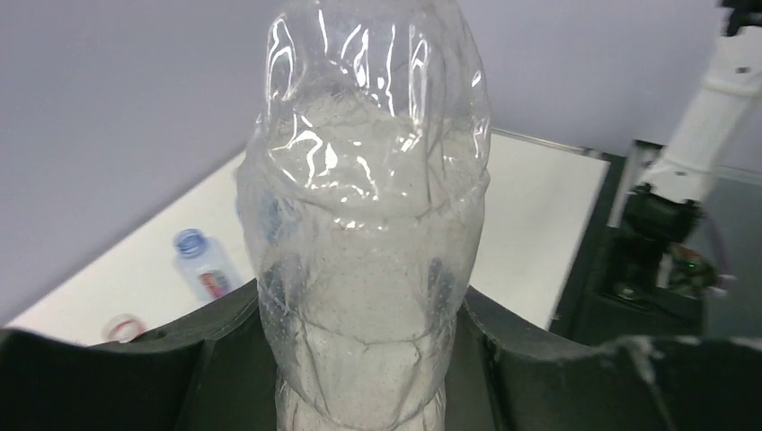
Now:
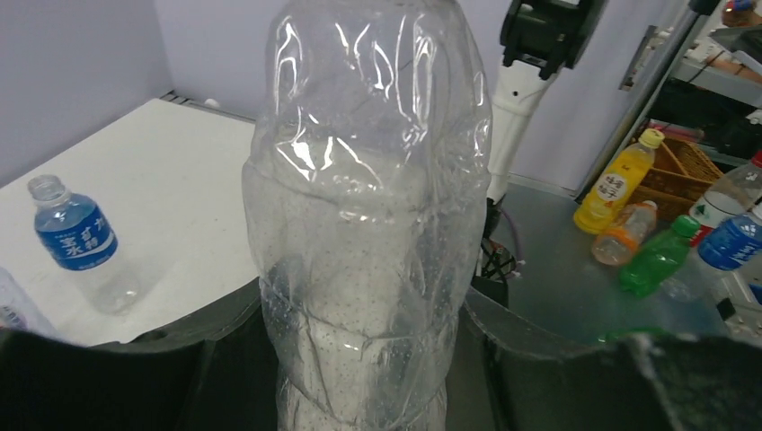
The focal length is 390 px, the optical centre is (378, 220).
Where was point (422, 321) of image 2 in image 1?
moved
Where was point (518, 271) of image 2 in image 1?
[721, 288]
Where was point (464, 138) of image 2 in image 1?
moved
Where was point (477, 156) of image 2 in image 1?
moved
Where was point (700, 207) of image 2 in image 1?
out of view
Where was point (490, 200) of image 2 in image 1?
[689, 199]
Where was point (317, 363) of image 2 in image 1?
moved
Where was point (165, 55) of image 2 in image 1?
hidden
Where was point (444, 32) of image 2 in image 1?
moved
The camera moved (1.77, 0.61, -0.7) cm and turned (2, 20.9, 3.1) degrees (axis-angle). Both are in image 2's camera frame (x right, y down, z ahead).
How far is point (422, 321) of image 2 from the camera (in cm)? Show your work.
Same point in image 1: it moved, so can't triangulate
Depth by eye ≈ 9.0 cm
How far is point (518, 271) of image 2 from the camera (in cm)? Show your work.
Same point in image 1: (721, 288)
Lens distortion: small
With the camera's turn undone = (721, 288) rotated by (-2, -20.9, -3.1) degrees = (527, 275)
Shift in x = 527 − 518 = 9 px, too small to triangulate
Depth by eye ≈ 66.5 cm
